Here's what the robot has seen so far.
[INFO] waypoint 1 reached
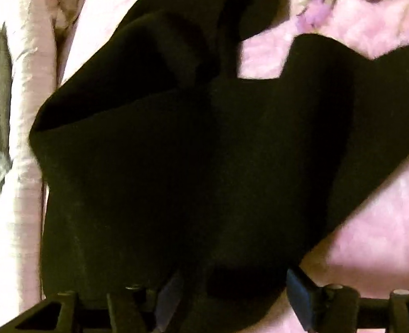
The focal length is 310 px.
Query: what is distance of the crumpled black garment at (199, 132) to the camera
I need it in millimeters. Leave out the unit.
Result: 208
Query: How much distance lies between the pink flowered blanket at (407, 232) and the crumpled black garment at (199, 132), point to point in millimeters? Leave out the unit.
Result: 141
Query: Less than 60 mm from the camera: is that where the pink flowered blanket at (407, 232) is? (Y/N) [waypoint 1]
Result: N.
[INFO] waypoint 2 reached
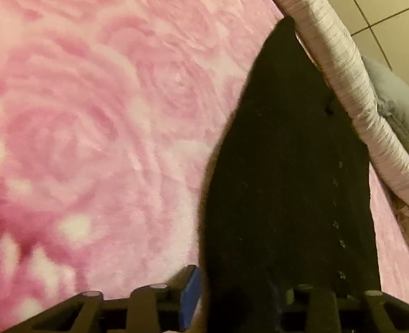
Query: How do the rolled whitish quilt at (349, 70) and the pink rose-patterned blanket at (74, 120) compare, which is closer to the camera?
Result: pink rose-patterned blanket
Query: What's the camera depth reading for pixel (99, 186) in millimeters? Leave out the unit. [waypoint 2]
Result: 136
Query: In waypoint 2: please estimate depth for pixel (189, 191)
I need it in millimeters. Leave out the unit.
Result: 185
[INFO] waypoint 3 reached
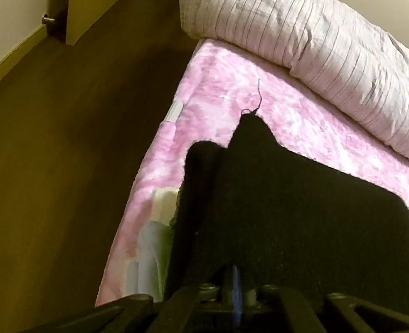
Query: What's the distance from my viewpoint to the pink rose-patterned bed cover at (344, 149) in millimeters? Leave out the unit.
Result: 539
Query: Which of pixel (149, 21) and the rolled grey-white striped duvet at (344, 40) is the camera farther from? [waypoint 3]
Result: pixel (149, 21)
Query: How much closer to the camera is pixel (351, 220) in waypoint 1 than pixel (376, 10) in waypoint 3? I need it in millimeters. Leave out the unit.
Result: 1392
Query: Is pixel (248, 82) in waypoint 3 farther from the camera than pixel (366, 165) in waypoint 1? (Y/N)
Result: Y.
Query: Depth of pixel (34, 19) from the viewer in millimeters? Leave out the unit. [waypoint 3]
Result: 1089
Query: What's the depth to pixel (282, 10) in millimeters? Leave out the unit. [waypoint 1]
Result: 200
